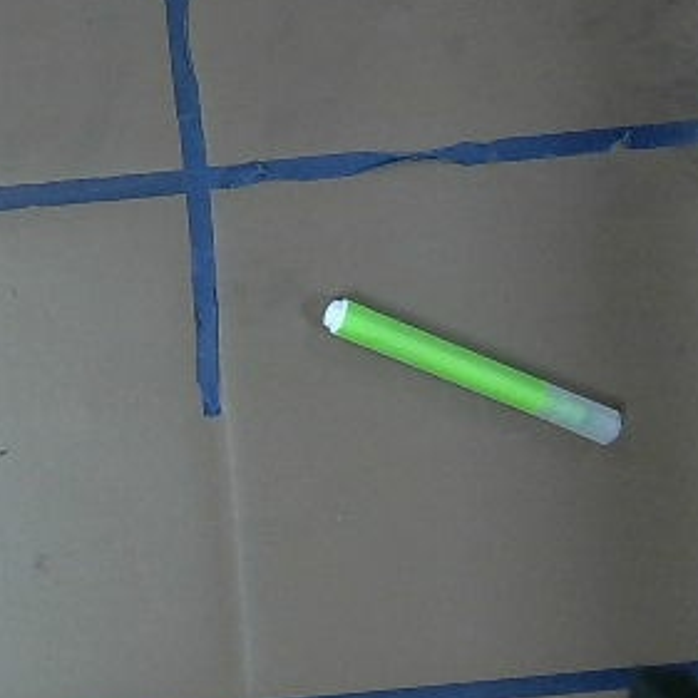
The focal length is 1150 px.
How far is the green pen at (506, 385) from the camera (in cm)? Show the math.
Actual size ≈ 13.8 cm
Endpoints: (325, 310), (619, 432)
Size in pixels = √((619 - 325)² + (432 - 310)²) = 318 px
Depth = focal length · actual size / size in pixels = 1150 · 13.8 / 318 = 49.9 cm
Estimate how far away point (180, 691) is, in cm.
51.3
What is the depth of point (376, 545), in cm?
50.5
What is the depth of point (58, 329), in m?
0.490
